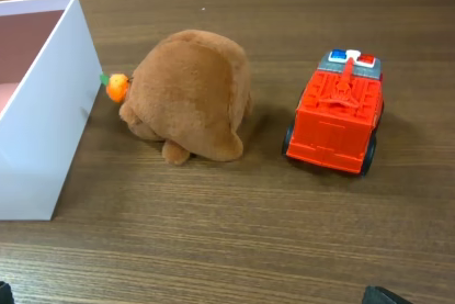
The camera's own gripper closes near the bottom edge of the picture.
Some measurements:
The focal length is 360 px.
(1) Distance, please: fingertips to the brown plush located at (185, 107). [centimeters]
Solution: Something like 18.0 cm.
